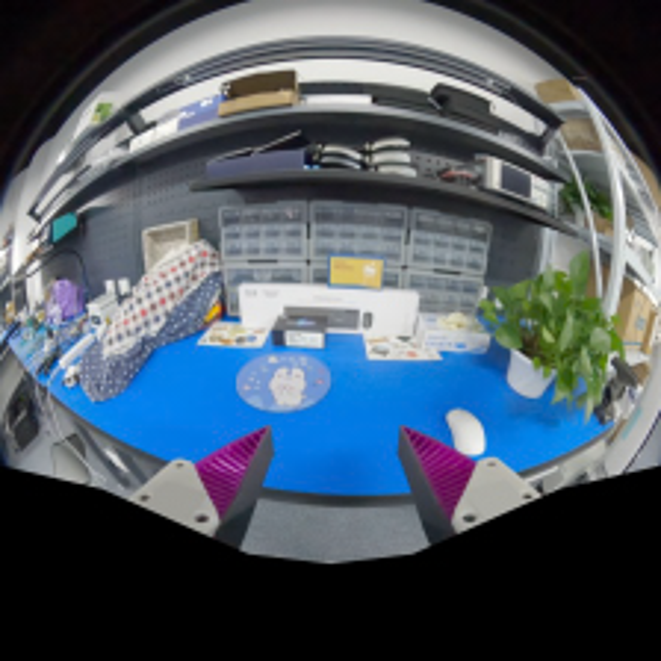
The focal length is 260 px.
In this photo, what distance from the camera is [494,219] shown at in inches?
30.61

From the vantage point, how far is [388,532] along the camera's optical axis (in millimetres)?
834

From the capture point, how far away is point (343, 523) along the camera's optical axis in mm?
887

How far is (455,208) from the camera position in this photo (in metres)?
0.781

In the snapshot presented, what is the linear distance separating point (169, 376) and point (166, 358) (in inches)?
3.73

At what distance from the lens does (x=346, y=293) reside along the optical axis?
2.347 ft

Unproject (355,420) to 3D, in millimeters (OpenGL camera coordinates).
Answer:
(46, -169, -460)

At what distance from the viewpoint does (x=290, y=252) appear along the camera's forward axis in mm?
741

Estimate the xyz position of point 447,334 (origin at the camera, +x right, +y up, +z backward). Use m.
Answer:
(0.323, -0.015, -0.671)

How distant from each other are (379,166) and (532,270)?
808 millimetres

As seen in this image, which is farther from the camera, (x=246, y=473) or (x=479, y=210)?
(x=479, y=210)

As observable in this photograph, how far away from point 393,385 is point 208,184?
2.182 ft

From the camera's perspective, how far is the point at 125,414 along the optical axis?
15.88 inches

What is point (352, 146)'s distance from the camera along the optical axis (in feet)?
2.334

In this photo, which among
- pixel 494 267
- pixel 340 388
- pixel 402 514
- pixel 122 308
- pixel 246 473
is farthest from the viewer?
pixel 402 514

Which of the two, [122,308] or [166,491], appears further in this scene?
[122,308]

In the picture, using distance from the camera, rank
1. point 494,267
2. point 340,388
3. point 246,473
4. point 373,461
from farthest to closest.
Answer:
point 494,267 → point 340,388 → point 373,461 → point 246,473

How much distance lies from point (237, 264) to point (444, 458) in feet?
2.615

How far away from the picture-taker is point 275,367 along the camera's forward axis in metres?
0.605

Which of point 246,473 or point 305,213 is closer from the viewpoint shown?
point 246,473

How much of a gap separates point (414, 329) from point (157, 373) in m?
0.736

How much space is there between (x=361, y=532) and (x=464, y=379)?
32.36 inches

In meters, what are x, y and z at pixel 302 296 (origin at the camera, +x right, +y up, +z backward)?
(-0.082, 0.094, -0.730)
